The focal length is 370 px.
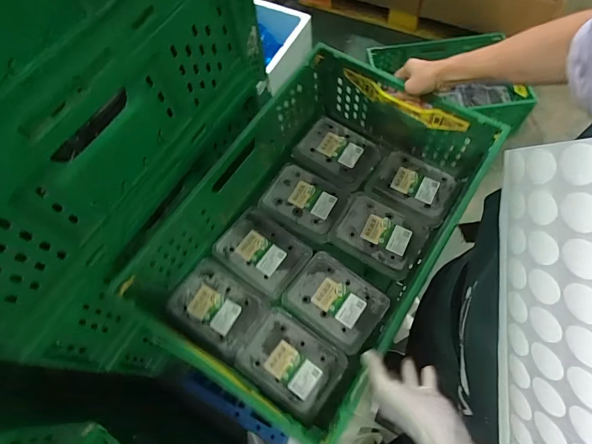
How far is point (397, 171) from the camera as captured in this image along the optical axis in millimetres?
758

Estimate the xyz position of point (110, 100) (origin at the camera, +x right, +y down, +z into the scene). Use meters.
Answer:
(-0.238, -0.157, 0.486)

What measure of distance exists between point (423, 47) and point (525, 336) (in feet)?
5.071

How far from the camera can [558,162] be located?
16.6 cm

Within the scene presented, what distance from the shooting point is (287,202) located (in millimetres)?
757

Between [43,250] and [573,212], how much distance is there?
0.548 meters

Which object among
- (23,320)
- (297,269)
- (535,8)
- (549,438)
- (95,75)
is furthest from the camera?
(535,8)

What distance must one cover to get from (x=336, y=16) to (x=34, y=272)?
1.823 metres

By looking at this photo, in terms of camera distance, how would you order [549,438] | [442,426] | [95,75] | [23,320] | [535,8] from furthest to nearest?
[535,8] → [23,320] → [95,75] → [442,426] → [549,438]

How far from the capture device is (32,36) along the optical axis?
0.367 m

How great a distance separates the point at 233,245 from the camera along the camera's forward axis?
739mm

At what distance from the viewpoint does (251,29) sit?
1.086 meters

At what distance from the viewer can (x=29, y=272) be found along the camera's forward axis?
1.551 ft

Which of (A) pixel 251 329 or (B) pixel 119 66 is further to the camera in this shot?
(A) pixel 251 329

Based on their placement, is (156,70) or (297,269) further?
(297,269)

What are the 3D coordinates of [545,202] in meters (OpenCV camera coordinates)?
(0.126, -0.010, 0.179)

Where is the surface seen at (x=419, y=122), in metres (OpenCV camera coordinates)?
(0.245, -0.198, 0.719)

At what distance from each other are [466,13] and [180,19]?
1517mm

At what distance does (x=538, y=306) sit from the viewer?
19.5 cm

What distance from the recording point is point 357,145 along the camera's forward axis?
795mm

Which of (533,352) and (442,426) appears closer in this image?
(533,352)

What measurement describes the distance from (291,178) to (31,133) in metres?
0.463

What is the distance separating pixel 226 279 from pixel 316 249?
19.0cm
